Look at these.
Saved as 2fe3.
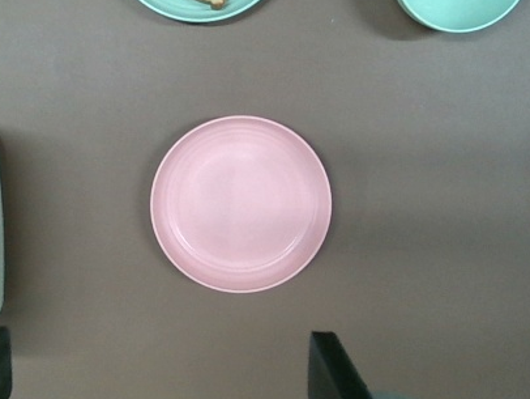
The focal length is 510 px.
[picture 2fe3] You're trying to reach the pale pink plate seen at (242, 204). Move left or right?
I'd say right.
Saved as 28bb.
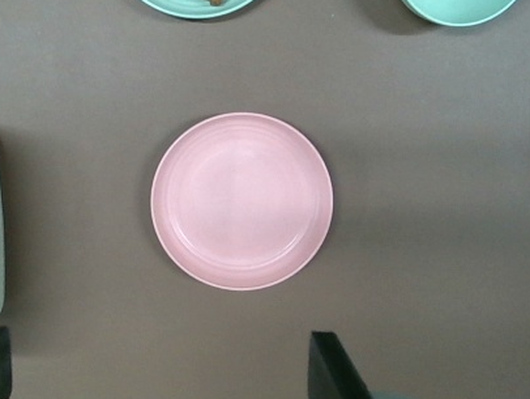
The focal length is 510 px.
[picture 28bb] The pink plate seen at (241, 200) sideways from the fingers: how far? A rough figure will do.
Best guess: 63 mm right.
